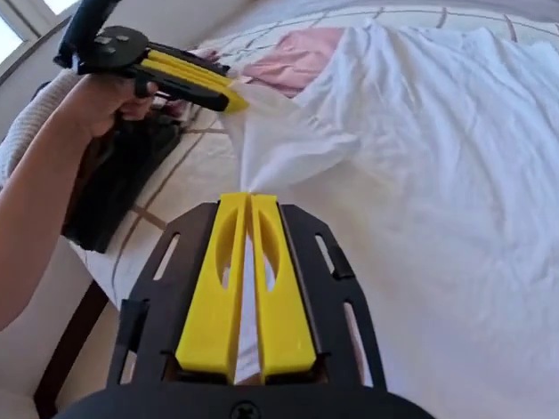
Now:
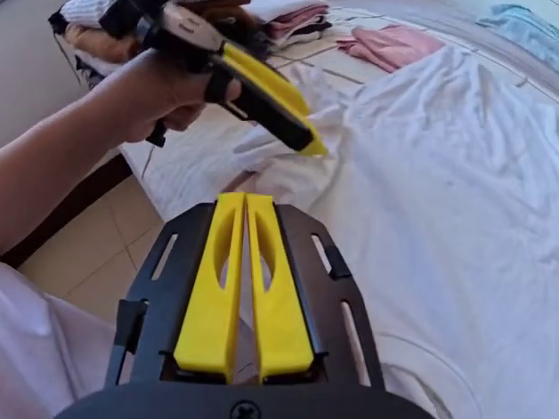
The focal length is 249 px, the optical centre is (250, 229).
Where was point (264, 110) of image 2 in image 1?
moved
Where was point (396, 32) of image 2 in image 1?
[291, 43]
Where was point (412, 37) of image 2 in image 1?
[309, 40]
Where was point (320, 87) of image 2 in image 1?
[232, 160]
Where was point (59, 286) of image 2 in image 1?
hidden
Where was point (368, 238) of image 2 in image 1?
hidden
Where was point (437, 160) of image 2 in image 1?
[374, 204]
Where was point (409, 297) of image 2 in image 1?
hidden
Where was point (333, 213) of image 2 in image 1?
hidden
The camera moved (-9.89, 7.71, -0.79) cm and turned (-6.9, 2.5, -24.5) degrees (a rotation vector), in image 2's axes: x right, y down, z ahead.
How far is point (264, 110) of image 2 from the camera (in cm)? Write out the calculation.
Match in image 1: it moved, so can't triangulate
Depth by eye ≈ 16.6 cm
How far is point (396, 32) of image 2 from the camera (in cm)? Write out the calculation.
Match in image 1: (291, 43)
Lens distortion: too large to triangulate
Depth by eye ≈ 41.6 cm
